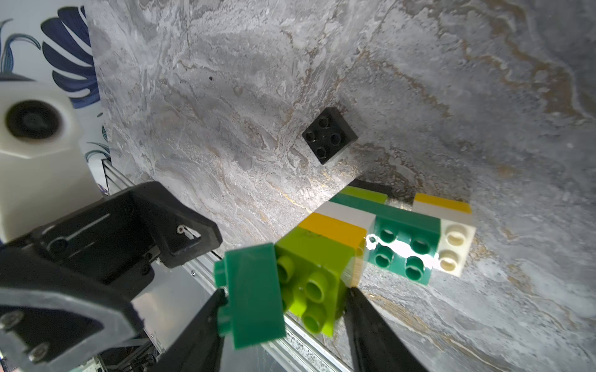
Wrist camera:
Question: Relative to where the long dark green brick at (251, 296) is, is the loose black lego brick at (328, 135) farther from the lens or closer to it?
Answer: Farther.

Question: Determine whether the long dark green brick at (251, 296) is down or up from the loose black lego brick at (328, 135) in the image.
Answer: Down.

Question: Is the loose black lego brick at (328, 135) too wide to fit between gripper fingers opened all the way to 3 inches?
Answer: No.

